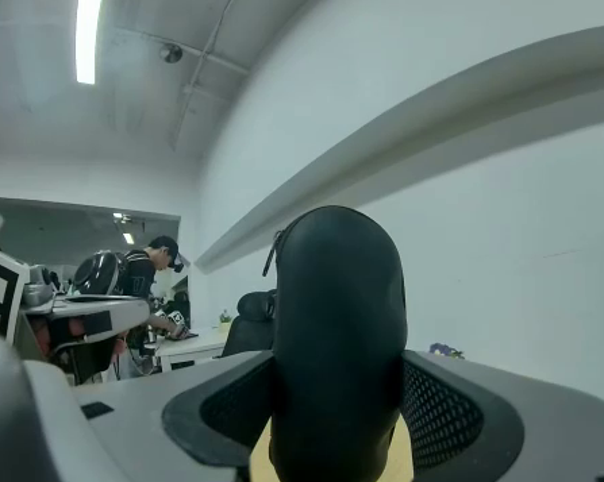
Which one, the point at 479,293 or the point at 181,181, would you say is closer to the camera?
the point at 479,293

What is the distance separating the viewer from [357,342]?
90mm

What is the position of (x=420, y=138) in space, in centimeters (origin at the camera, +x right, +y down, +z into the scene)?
(36.1, -33.1, 53.7)

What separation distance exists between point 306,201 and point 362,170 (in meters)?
0.339

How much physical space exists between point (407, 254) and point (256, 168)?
931mm

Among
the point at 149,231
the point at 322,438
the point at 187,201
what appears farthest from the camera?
the point at 149,231

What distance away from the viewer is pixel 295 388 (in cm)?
9.3

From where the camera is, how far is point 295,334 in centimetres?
9.8

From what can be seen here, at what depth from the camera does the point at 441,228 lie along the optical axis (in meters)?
0.478

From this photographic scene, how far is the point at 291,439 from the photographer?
88 millimetres

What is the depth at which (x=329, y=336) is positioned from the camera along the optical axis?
9.2cm

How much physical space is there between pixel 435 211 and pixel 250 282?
1255 mm

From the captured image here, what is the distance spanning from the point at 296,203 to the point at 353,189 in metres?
0.359

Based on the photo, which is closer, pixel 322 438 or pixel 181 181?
pixel 322 438

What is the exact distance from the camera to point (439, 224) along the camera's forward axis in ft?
1.578

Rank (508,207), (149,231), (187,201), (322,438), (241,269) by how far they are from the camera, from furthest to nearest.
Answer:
1. (149,231)
2. (187,201)
3. (241,269)
4. (508,207)
5. (322,438)

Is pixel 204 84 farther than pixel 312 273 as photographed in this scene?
Yes

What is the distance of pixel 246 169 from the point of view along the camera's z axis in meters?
1.258

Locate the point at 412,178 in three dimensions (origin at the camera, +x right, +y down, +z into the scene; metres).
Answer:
(0.335, -0.198, 0.558)

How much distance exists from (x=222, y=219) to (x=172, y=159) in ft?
6.830

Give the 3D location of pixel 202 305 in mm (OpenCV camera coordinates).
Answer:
(-1307, 815, 2505)

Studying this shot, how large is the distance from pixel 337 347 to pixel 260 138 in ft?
4.187

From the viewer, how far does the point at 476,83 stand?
316 mm
